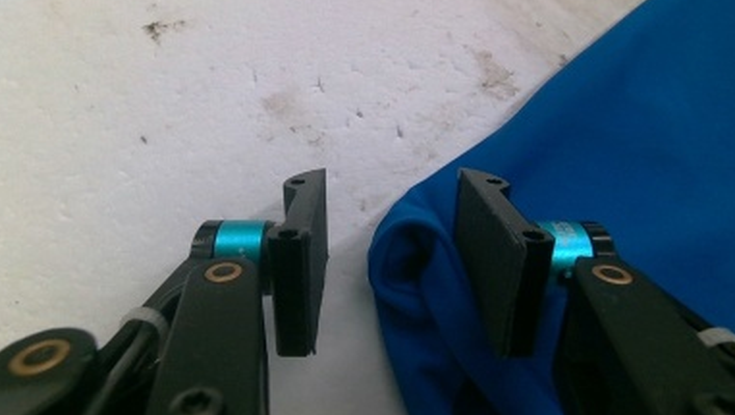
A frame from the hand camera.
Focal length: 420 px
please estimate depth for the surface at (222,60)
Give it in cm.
13.4 centimetres.

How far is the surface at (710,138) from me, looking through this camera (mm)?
Depth: 141 millimetres.

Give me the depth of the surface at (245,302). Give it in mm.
62 millimetres from the camera.

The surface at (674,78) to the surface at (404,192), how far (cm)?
~11.5 centimetres

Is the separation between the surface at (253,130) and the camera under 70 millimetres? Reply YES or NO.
NO.

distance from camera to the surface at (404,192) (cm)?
About 12.2 centimetres.

